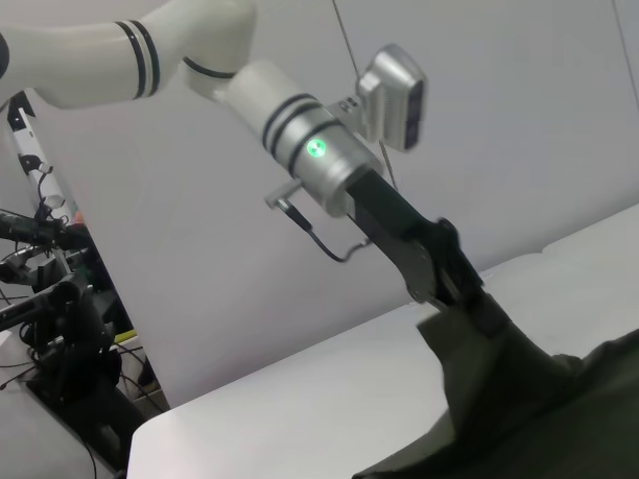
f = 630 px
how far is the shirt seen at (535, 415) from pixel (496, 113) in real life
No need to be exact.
The distance is about 0.50 m.
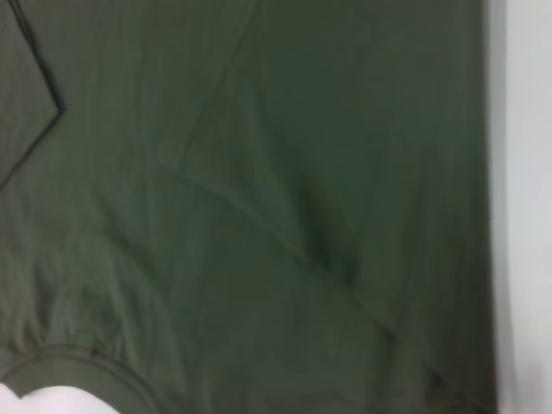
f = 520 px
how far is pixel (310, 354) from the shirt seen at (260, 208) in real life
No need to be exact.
The distance is about 0.07 m.
